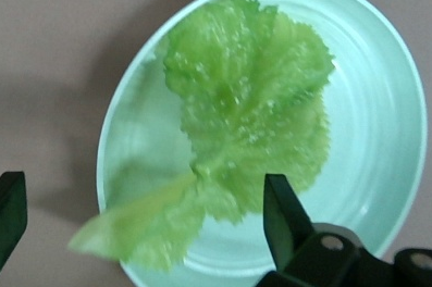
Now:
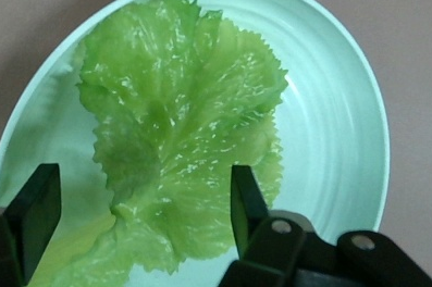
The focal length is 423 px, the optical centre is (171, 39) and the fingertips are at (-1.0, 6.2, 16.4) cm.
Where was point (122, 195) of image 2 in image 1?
[202, 158]
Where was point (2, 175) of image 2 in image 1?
[111, 141]
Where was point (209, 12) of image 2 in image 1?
[267, 7]
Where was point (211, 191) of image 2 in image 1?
[269, 157]
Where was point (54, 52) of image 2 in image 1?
[145, 45]
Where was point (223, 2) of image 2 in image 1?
out of view
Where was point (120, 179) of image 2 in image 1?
[200, 145]
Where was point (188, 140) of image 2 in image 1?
[250, 115]
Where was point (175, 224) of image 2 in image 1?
[239, 184]
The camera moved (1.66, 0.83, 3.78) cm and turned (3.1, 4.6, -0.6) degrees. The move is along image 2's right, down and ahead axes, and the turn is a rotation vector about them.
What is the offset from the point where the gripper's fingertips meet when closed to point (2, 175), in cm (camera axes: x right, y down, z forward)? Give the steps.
In image 1: (111, 141)
Lens distortion: small
Corrected for the turn = (111, 141) rotated by (-3.1, -4.6, 0.6) degrees = (73, 166)
Shift in x = 73 − 2 = 71 px
Pixels from centre = 73 − 171 = -98 px
Depth = (focal length × move right − pixels from centre × move ahead) / shift = (423 × 1.66 − (-98) × 3.78) / 71 = (702.18 − (-370.44)) / 71 = 1072.62 / 71 = 15.1 cm
Right of the camera = (x − centre x) × depth / focal length = (2 − 171) × 15.1 / 423 = -6.0 cm
Down from the camera = (y − centre y) × depth / focal length = (175 − 39) × 15.1 / 423 = 4.9 cm
Offset = (right, down, depth) − fingertips = (-6.0, 4.9, 15.1) − (-1.0, 6.2, 16.4) = (-5.0, -1.3, -1.3) cm
If I closed now, would that point be between the fingertips? maybe
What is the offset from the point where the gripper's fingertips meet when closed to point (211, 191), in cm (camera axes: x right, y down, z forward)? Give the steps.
In image 1: (269, 157)
Lens distortion: small
Corrected for the turn = (269, 157) rotated by (-3.1, -4.6, 0.6) degrees = (234, 181)
Shift in x = 234 − 211 = 23 px
Pixels from centre = 234 − 171 = 63 px
Depth = (focal length × move right − pixels from centre × move ahead) / shift = (423 × 1.66 − 63 × 3.78) / 23 = (702.18 − 238.14) / 23 = 464.04 / 23 = 20.2 cm
Right of the camera = (x − centre x) × depth / focal length = (211 − 171) × 20.2 / 423 = 1.9 cm
Down from the camera = (y − centre y) × depth / focal length = (191 − 39) × 20.2 / 423 = 7.3 cm
Offset = (right, down, depth) − fingertips = (1.9, 7.3, 20.2) − (-1.0, 6.2, 16.4) = (2.9, 1.1, 3.8) cm
If I closed now, would that point be between the fingertips? no
